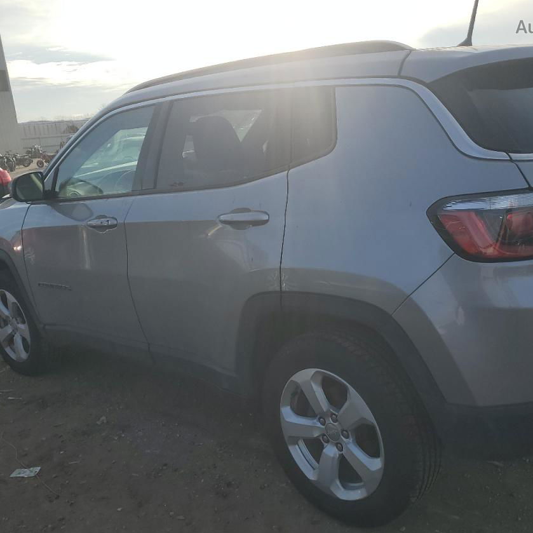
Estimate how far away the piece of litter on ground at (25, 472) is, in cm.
319.5
